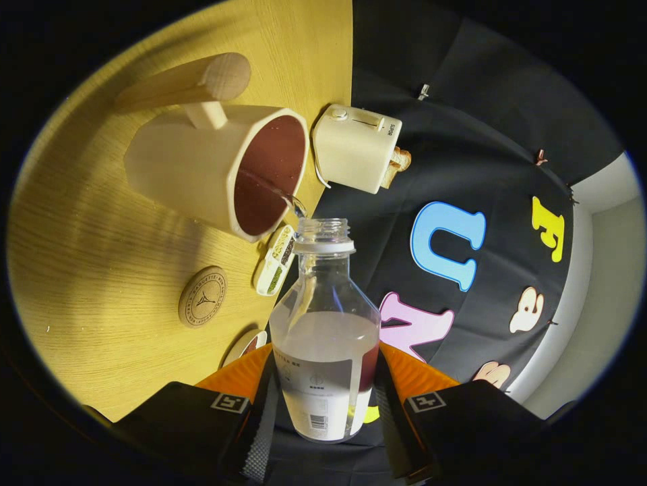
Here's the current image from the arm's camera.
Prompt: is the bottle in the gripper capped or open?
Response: open, no cap on

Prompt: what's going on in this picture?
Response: a gripper holds a clear plastic bottle near a tipped cream mug with a wooden handle, with a toaster, a coaster and colorful letters on a black cloth around them.

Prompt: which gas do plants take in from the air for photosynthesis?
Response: carbon dioxide

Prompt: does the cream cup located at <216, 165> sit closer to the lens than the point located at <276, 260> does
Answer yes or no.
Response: yes

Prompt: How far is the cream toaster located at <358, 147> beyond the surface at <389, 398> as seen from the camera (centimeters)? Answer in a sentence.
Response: Depth difference is 27.4cm.

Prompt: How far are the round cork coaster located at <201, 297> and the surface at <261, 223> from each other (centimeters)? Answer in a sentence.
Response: They're about 16.1cm apart.

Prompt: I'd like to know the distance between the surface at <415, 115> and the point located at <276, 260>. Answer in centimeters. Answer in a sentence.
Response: They're about 91.8cm apart.

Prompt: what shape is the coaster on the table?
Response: round

